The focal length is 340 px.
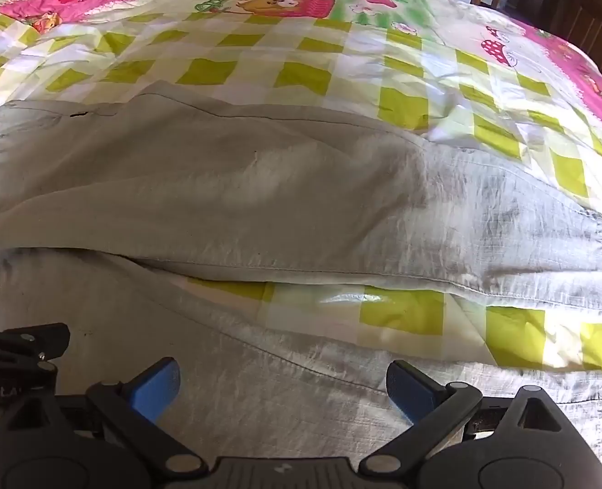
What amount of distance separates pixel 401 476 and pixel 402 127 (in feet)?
1.057

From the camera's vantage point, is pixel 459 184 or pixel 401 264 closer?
pixel 401 264

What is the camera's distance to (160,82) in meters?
0.284

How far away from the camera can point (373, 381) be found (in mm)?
183

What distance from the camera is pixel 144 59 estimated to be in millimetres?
371

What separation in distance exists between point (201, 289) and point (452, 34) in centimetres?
64.8

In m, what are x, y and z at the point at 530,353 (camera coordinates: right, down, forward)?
(0.175, 0.075, 0.204)

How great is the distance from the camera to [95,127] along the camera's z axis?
0.284m

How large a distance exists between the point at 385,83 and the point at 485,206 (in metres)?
0.187

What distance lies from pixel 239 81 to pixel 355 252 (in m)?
0.236

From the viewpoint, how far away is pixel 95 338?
175mm

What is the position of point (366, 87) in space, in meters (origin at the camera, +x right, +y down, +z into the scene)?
(0.075, -0.178, 0.350)

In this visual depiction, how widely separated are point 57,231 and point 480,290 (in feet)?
1.038

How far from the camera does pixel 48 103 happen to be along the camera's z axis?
0.317m

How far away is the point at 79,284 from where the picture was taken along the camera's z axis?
0.194m

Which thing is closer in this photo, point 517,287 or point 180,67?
point 517,287

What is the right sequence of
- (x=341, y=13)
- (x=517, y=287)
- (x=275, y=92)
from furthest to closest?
(x=341, y=13) > (x=275, y=92) > (x=517, y=287)

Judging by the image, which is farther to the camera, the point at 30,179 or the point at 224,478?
the point at 30,179

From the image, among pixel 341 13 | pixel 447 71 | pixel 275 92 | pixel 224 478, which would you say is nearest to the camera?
pixel 224 478

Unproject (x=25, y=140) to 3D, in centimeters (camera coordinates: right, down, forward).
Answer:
(-31.0, -13.2, 28.3)

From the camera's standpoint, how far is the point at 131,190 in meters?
0.220

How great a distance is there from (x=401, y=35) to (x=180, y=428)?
0.585 meters

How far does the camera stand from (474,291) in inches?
9.10
